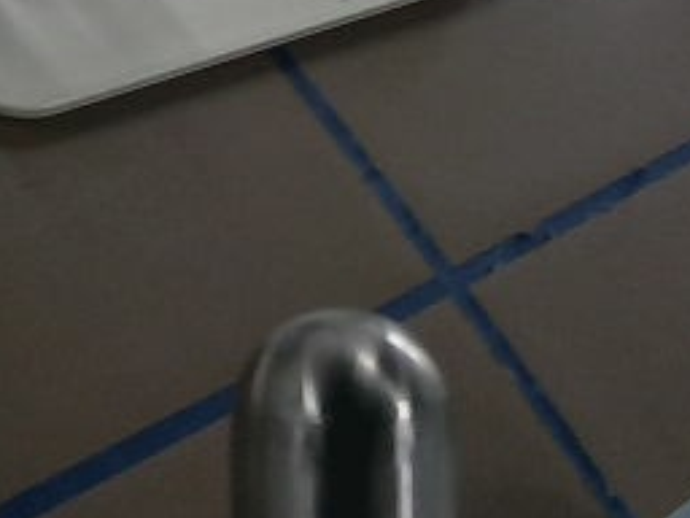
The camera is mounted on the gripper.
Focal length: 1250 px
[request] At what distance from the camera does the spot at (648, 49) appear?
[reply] 67.8 cm.
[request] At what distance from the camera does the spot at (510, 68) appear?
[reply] 63.2 cm.
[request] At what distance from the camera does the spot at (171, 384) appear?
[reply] 47.3 cm.
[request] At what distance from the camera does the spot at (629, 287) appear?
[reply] 58.6 cm.
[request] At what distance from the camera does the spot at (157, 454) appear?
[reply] 45.8 cm.
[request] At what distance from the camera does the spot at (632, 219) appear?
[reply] 60.9 cm.
